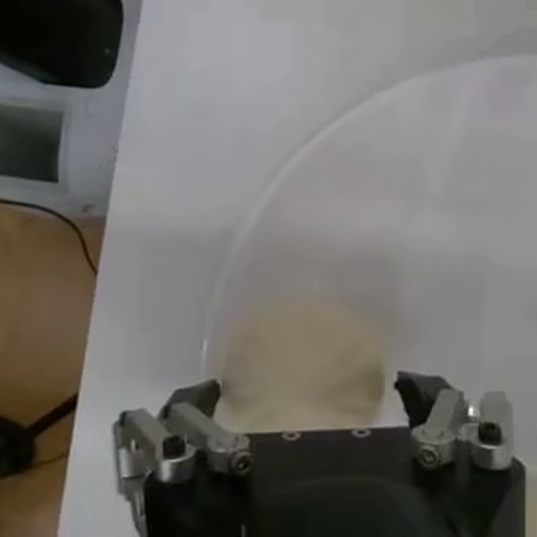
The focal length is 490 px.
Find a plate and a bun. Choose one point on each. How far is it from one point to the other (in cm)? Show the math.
Plate: at (514, 219), depth ≈ 24.4 cm
Bun: at (302, 362), depth ≈ 24.3 cm
Gap across the image ≈ 12.9 cm
Depth gap = 24.4 − 24.3 = 0.1 cm
Distance = √(gap across the image² + depth gap²) = √(12.9² + 0.1²) = 12.9 cm
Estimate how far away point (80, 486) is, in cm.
27.2
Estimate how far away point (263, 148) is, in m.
0.270
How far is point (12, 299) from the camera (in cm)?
107.2
